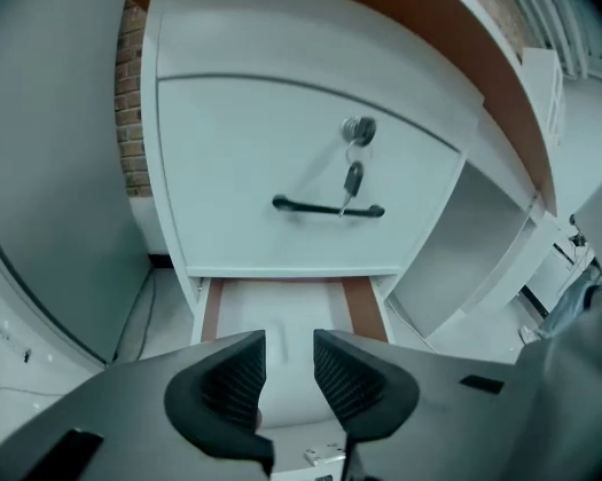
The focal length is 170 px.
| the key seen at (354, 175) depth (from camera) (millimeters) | 134 |
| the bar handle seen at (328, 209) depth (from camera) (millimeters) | 168 |
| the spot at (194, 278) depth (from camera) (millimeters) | 223 |
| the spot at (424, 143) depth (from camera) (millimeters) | 159 |
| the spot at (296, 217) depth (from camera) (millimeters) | 186 |
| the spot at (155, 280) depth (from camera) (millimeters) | 689 |
